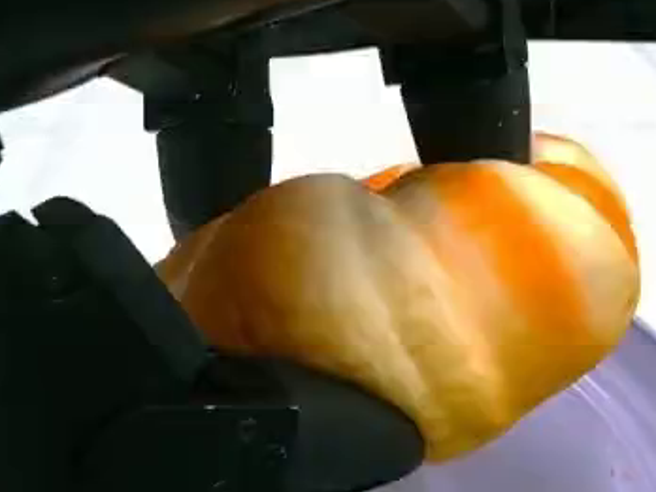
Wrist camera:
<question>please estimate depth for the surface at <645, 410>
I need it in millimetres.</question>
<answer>Around 226 millimetres.</answer>
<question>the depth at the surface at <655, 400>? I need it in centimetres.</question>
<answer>I'd say 22.5 centimetres.</answer>
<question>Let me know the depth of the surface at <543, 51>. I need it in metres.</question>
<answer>Looks like 0.477 metres.</answer>
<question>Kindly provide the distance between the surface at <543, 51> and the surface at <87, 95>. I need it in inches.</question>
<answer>I'd say 11.2 inches.</answer>
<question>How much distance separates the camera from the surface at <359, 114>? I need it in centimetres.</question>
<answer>40.4 centimetres or so.</answer>
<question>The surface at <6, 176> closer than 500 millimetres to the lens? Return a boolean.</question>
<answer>True</answer>
